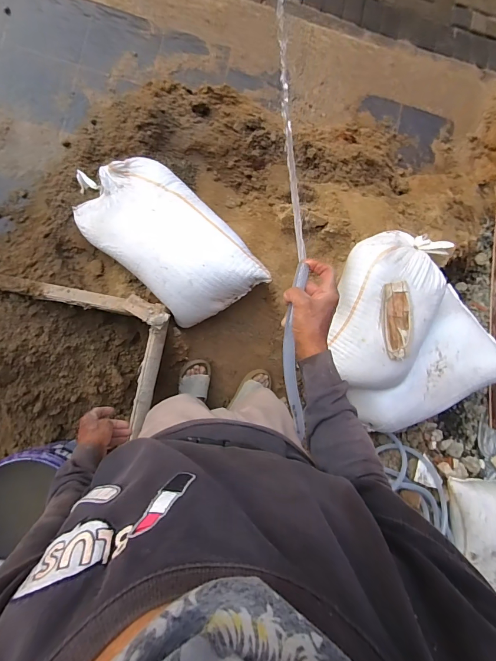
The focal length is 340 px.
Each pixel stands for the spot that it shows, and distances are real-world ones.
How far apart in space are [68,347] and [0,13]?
142.9 centimetres

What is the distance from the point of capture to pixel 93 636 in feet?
0.551

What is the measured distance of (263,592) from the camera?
0.154 m

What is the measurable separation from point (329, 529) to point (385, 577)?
0.044 m

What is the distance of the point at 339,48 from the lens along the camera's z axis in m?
1.560

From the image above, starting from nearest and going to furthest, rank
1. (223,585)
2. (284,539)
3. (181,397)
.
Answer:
1. (223,585)
2. (284,539)
3. (181,397)

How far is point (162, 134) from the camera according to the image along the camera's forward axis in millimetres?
1116

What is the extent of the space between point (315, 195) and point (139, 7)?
120.9 cm

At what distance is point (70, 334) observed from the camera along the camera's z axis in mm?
1136

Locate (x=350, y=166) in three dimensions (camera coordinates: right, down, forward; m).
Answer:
(0.386, -0.616, 1.258)

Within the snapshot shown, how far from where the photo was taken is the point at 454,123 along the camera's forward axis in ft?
5.355

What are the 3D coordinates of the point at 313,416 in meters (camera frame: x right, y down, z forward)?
(0.093, 0.122, 0.476)

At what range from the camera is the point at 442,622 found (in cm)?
20.1

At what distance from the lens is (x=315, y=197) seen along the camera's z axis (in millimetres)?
1146

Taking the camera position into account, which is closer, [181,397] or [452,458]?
[181,397]

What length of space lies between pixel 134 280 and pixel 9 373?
0.479 metres

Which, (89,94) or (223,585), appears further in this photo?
(89,94)

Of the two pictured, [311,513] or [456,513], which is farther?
[456,513]

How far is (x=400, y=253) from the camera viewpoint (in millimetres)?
1010

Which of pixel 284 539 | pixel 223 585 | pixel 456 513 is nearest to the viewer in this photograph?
pixel 223 585

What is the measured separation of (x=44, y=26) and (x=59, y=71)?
0.683 feet

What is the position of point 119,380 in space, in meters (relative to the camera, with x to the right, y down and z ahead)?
(-0.466, 0.180, 1.215)

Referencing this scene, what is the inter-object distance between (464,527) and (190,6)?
2451mm
